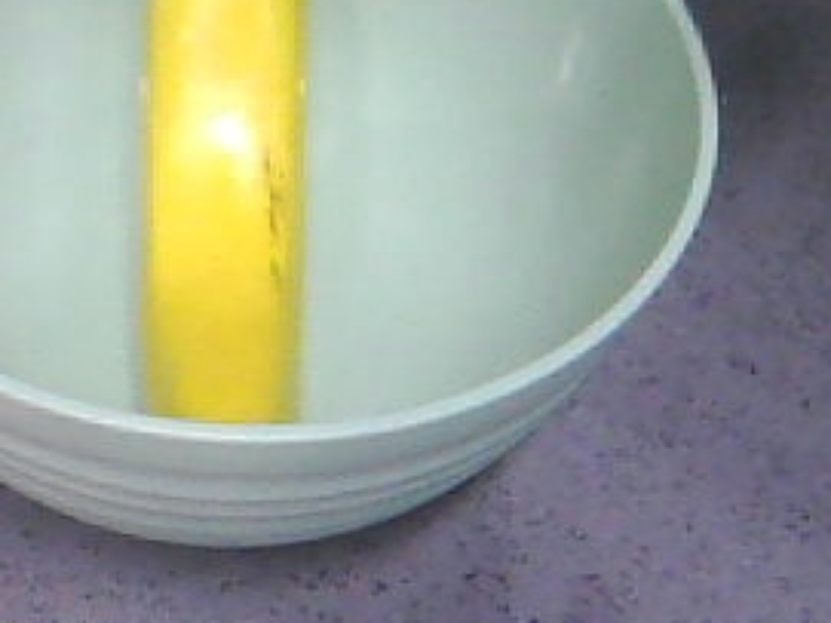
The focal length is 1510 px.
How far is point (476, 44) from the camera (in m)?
0.371
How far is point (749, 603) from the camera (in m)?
0.354
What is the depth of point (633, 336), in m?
0.398
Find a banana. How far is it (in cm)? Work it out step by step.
Location: (225, 47)
Endpoints: (148, 125), (301, 128)
Apparent size = √((301 − 148)² + (128 − 125)²) = 153 px
True size ≈ 3.5 cm
Depth = focal length × true size ÷ apparent size = 1510 × 3.5 ÷ 153 = 34.5 cm
